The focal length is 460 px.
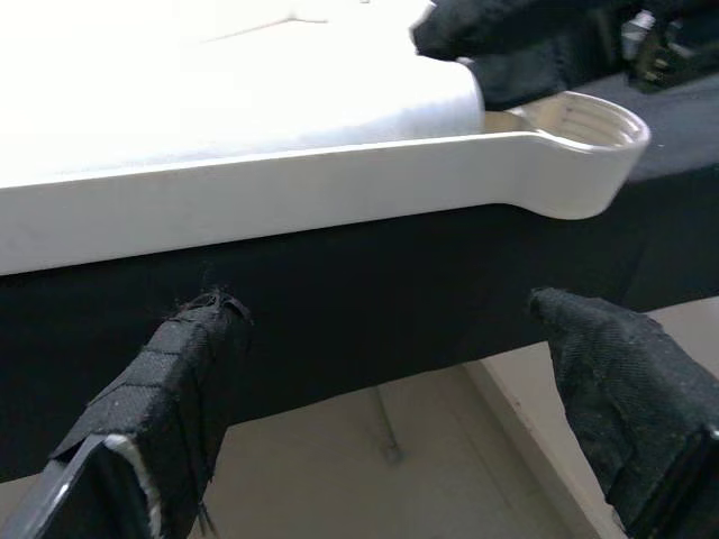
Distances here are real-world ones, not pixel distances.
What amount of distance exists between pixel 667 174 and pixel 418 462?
742 mm

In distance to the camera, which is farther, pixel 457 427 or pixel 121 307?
pixel 457 427

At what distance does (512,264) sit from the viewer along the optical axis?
21.9cm

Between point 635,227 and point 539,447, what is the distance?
70.9cm

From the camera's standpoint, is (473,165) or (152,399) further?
(473,165)

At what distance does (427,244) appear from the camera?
0.20 metres

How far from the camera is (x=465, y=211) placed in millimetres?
193

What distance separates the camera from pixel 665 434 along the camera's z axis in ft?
0.21

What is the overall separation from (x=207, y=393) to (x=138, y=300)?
0.341 feet

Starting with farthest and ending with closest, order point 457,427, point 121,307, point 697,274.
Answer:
point 457,427 > point 697,274 > point 121,307

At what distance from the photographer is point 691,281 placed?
273mm

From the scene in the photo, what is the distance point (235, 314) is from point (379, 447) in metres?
0.82

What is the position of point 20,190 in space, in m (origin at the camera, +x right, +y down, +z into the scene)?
(-0.101, -0.023, 0.135)

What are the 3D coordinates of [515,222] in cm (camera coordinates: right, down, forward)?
(6.7, -2.0, 20.5)

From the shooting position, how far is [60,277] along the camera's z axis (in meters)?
0.15

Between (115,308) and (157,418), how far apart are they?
118 millimetres

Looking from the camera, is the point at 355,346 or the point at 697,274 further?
the point at 697,274

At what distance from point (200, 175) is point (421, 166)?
0.08 metres

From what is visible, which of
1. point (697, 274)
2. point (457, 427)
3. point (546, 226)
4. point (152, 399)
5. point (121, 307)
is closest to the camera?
point (152, 399)

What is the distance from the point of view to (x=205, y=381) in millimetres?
78

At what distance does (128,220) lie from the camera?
0.491 ft

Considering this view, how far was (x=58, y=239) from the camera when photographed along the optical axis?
14.7 centimetres

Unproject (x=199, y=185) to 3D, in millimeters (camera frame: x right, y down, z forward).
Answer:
(-53, -27, 149)
